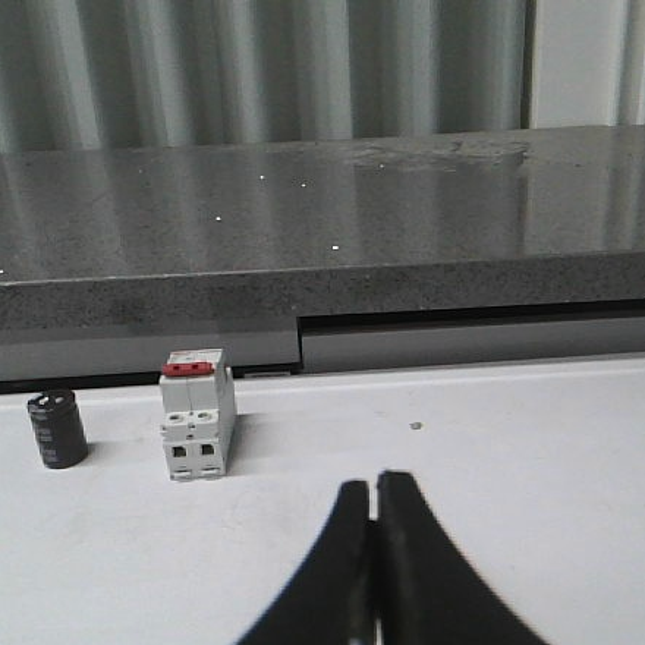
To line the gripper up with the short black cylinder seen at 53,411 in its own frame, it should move 211 mm left and 141 mm down.
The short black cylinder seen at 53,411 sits 413 mm from the gripper's fingertips.
